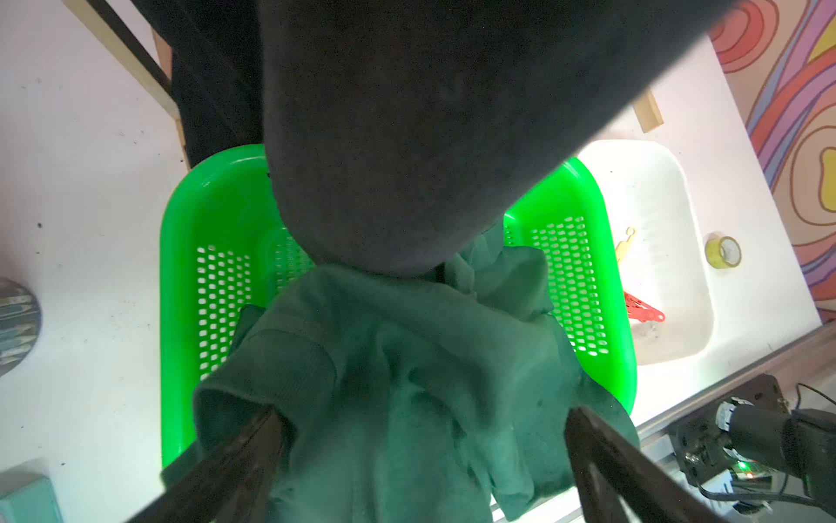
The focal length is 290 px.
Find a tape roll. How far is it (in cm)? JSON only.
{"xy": [723, 252], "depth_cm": 42.8}
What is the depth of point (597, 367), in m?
0.29
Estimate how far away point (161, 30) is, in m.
0.21
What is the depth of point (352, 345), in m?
0.13
